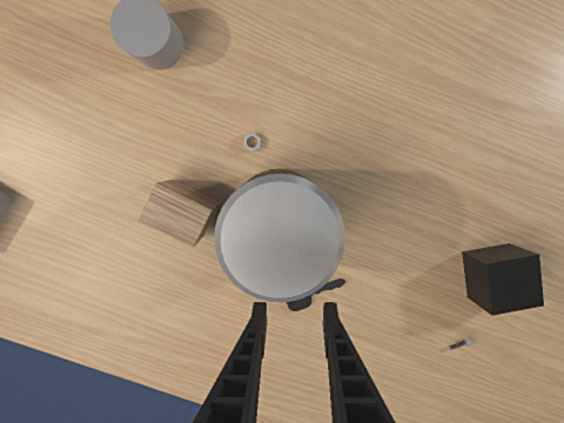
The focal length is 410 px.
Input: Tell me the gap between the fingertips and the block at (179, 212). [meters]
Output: Approximately 0.147 m.
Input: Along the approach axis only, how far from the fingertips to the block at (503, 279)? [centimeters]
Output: Something like 12.2 cm.
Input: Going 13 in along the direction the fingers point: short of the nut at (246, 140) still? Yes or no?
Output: No.
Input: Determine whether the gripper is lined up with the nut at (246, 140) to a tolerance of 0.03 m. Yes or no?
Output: No.
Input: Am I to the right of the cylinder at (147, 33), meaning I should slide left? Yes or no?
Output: Yes.
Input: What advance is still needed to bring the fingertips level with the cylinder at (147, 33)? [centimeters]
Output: 15.7 cm forward.
